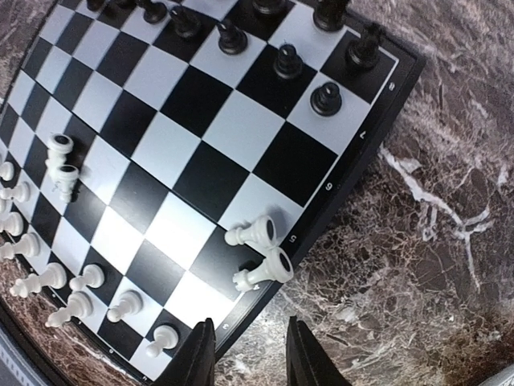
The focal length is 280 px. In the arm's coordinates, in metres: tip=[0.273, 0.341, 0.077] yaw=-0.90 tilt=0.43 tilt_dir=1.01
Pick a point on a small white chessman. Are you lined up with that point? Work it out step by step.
Small white chessman: at (79, 307)
Spot straight below the gripper: (264, 287)
Offset right in the picture ≈ -0.126 m
Offset up in the picture ≈ -0.028 m
Picture right, in the arm's axes = (cos(yaw), sin(yaw)) = (cos(-0.90), sin(-0.90)) = (0.622, -0.783)
Picture up, in the arm's axes = (-sin(yaw), cos(yaw)) = (0.783, 0.622)
Move = offset right * picture right + offset up * picture up = -0.126 * (0.622, -0.783) + (-0.028) * (0.783, 0.622) = (-0.100, 0.081) m
New position = tip + move = (0.273, 0.341) + (-0.100, 0.081) = (0.173, 0.422) m
Distance to move = sqrt((-0.100)^2 + 0.081^2) = 0.129 m
Lined up (within 0.02 m)? 0.129 >= 0.02, so no
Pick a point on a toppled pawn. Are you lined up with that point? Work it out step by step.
Toppled pawn: at (165, 334)
Spot straight below the gripper: (264, 287)
Offset right in the picture ≈ -0.059 m
Offset up in the picture ≈ -0.035 m
Picture right, in the arm's axes = (cos(yaw), sin(yaw)) = (cos(-0.90), sin(-0.90)) = (0.622, -0.783)
Picture up, in the arm's axes = (-sin(yaw), cos(yaw)) = (0.783, 0.622)
Move = offset right * picture right + offset up * picture up = -0.059 * (0.622, -0.783) + (-0.035) * (0.783, 0.622) = (-0.064, 0.024) m
New position = tip + move = (0.273, 0.341) + (-0.064, 0.024) = (0.209, 0.365) m
Distance to move = sqrt((-0.064)^2 + 0.024^2) = 0.068 m
Lined up (within 0.02 m)? 0.068 >= 0.02, so no
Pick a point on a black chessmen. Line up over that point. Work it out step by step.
Black chessmen: at (233, 42)
Spot straight below the gripper: (264, 287)
Offset right in the picture ≈ -0.015 m
Offset up in the picture ≈ 0.128 m
Picture right, in the arm's axes = (cos(yaw), sin(yaw)) = (cos(-0.90), sin(-0.90)) = (0.622, -0.783)
Picture up, in the arm's axes = (-sin(yaw), cos(yaw)) = (0.783, 0.622)
Move = offset right * picture right + offset up * picture up = -0.015 * (0.622, -0.783) + 0.128 * (0.783, 0.622) = (0.091, 0.091) m
New position = tip + move = (0.273, 0.341) + (0.091, 0.091) = (0.364, 0.432) m
Distance to move = sqrt(0.091^2 + 0.091^2) = 0.129 m
Lined up before moving (within 0.02 m)? 0.129 >= 0.02, so no
